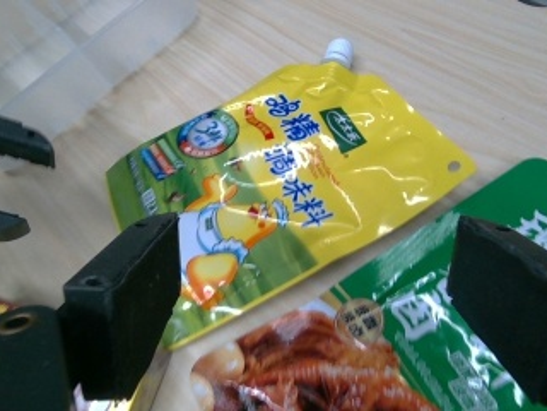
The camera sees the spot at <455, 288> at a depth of 9.5 centimeters.
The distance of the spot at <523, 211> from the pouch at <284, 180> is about 13.4 centimeters.
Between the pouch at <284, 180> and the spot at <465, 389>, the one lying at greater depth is the pouch at <284, 180>.
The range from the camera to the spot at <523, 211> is 19.9 centimeters.
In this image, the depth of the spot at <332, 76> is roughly 25.6 centimeters.
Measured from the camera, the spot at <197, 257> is 21.2 centimeters away.
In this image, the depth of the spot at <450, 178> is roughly 20.3 centimeters.
